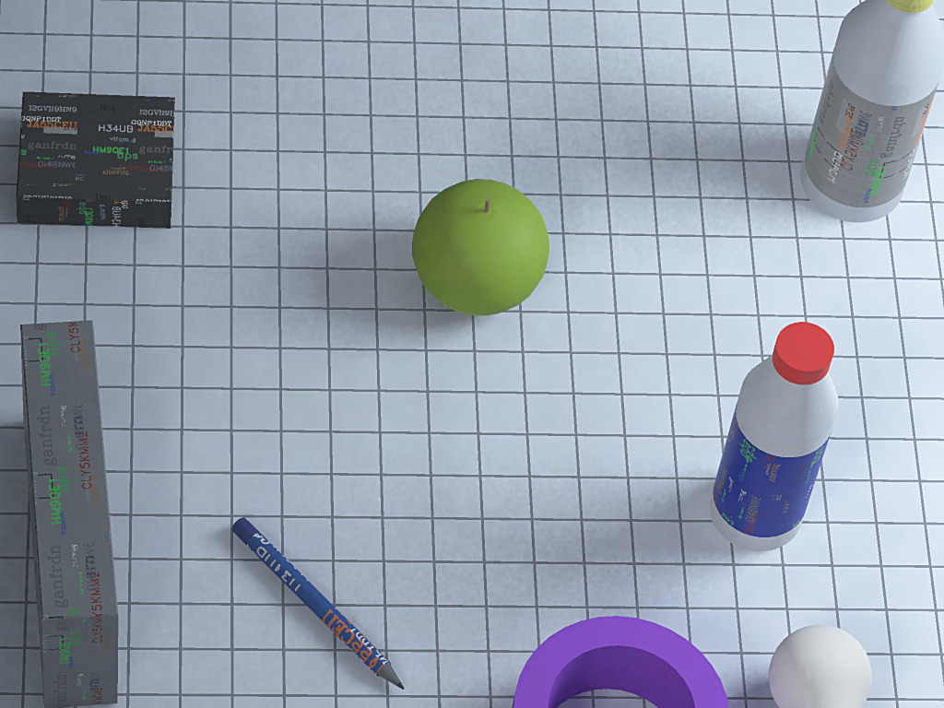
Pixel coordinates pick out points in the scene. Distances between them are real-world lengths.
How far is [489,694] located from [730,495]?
0.552 feet

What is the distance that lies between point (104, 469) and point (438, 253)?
9.71 inches

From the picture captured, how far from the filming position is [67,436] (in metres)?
1.84

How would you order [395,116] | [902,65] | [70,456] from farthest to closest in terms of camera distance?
[395,116] → [902,65] → [70,456]

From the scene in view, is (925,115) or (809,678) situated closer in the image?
(809,678)

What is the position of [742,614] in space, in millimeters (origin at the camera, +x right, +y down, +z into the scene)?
(145, 139, 1926)

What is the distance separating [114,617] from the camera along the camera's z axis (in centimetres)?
178.6

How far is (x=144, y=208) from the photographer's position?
2013 millimetres

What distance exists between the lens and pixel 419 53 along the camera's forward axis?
2.11m

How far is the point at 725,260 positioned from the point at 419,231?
187 millimetres

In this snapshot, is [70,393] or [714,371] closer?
[70,393]

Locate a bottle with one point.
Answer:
(776, 442)

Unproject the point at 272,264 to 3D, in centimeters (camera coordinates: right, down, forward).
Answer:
(-11.2, -5.1, 202.4)

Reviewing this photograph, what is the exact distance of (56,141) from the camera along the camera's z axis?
202.3cm

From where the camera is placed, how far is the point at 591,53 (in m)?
2.12

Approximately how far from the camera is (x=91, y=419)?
1.84 metres

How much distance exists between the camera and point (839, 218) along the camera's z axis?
2.07 metres

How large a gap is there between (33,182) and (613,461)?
1.178 ft
